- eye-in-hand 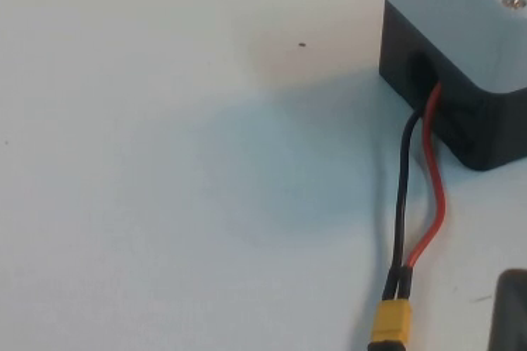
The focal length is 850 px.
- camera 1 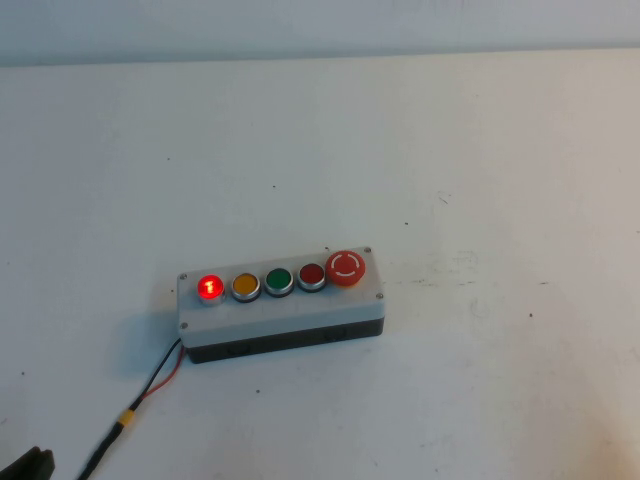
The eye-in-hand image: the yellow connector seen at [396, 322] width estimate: 10 millimetres
